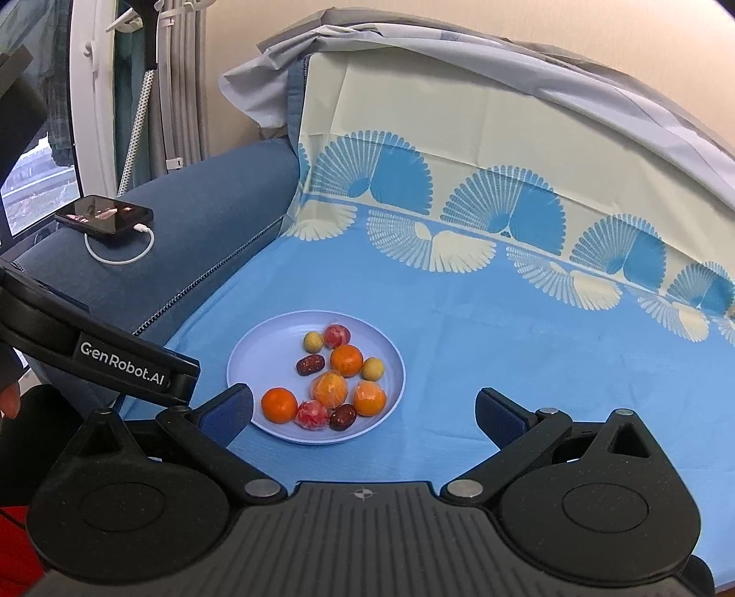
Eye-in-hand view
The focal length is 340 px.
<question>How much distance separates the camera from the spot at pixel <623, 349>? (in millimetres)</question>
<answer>Around 454 millimetres.</answer>
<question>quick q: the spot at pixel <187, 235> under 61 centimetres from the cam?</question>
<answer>Yes.</answer>
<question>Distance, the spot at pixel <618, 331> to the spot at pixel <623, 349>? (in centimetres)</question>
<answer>I get 4.9 centimetres.</answer>
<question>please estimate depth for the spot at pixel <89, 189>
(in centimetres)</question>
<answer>Approximately 82.3 centimetres.</answer>
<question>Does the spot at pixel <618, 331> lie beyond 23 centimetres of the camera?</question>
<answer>Yes.</answer>
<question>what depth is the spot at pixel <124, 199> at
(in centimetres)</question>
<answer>The depth is 40.3 centimetres.</answer>
